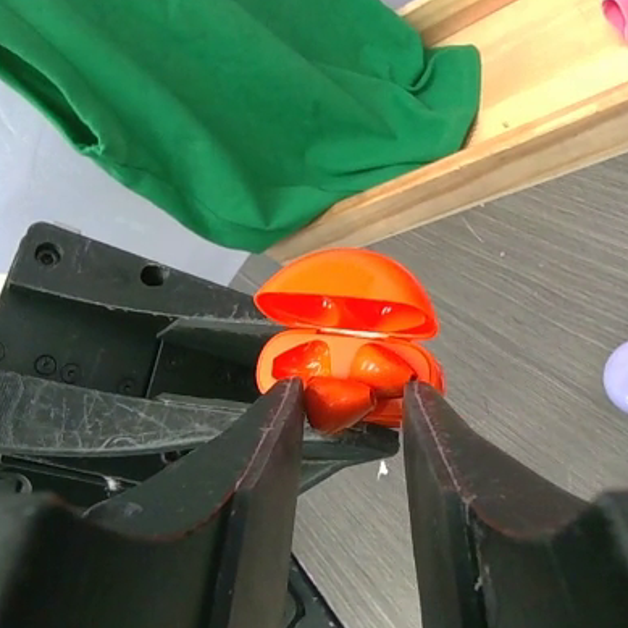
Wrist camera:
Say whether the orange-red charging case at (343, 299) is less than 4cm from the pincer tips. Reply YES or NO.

YES

